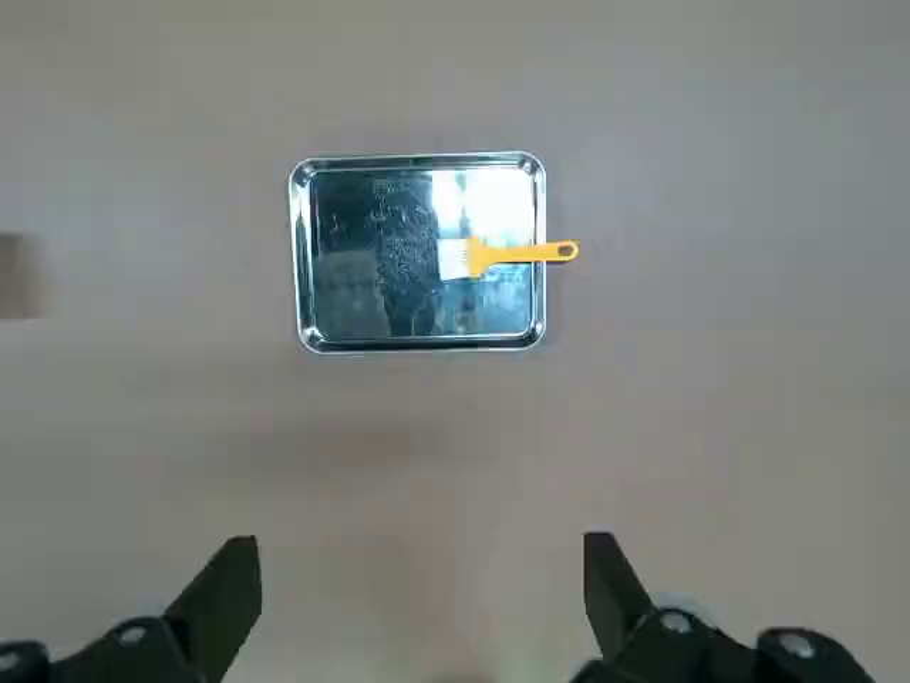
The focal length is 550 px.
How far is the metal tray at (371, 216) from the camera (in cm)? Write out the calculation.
True span ≈ 20.5 cm
Opposite edges: (416, 155), (419, 348)
Span in the image = √((419 - 416)² + (348 - 155)²) = 193 px
Depth = focal length · true span / span in the image = 550 · 20.5 / 193 = 58.4 cm
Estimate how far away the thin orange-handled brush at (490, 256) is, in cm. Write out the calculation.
True span ≈ 14.6 cm
Opposite edges: (438, 260), (577, 252)
Span in the image = √((577 - 438)² + (260 - 252)²) = 139 px
Depth = focal length · true span / span in the image = 550 · 14.6 / 139 = 57.8 cm
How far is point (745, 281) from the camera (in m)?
0.59
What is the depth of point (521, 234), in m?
0.59
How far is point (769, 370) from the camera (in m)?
0.60
